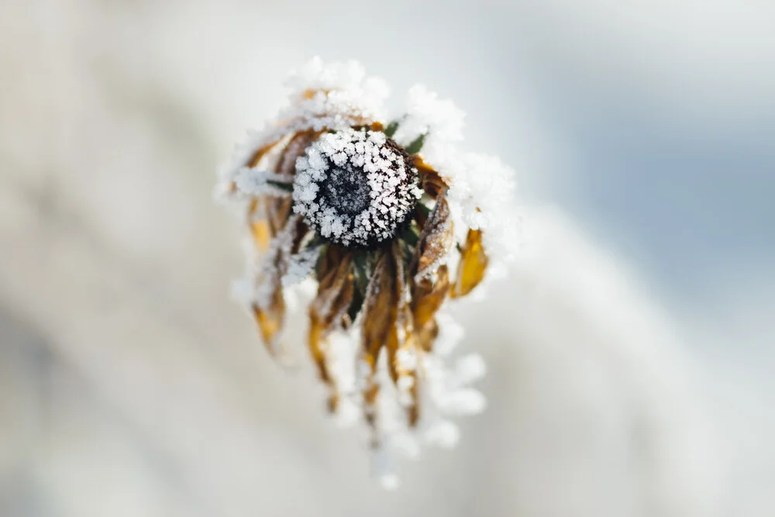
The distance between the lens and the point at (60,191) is 162 mm.
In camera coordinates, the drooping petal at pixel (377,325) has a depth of 122 mm.
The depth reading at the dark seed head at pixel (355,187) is 109 mm.
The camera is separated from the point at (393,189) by 109 mm.
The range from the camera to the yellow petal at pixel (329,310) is 123 mm.
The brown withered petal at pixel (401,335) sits 124 mm from the camera.
